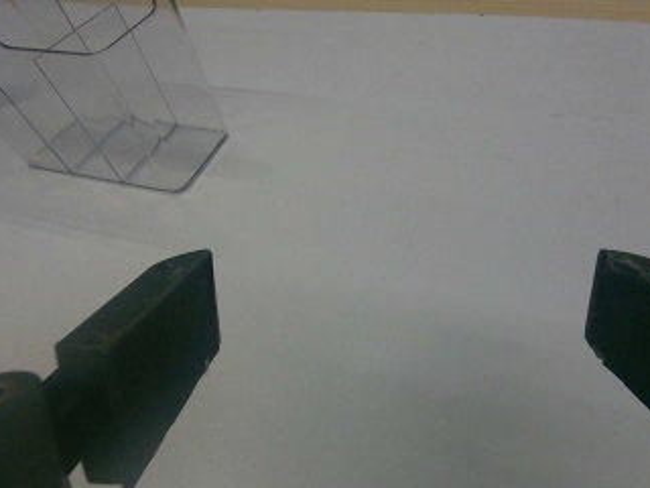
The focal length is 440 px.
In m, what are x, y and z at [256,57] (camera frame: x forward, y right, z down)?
(0.352, -0.053, -0.147)

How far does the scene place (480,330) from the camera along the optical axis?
0.178 m

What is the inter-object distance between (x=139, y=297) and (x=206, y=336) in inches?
0.71

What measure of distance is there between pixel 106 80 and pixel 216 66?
0.163 metres

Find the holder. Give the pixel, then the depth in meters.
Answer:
(104,104), 0.218 meters

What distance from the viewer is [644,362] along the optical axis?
2.89 inches

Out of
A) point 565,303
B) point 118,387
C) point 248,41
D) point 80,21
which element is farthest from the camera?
point 248,41

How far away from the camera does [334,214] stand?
23.2 cm

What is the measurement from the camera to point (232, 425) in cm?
17.2

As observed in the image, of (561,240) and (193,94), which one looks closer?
(561,240)

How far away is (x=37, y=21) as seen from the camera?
0.255 metres

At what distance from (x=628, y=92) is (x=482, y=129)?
0.314ft

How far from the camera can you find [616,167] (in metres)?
0.219

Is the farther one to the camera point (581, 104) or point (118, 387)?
point (581, 104)

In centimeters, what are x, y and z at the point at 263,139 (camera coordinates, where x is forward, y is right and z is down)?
(28.3, -3.9, -6.6)

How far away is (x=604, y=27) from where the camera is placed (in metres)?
0.301

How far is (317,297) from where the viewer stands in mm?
201

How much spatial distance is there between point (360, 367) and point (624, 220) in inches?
5.62
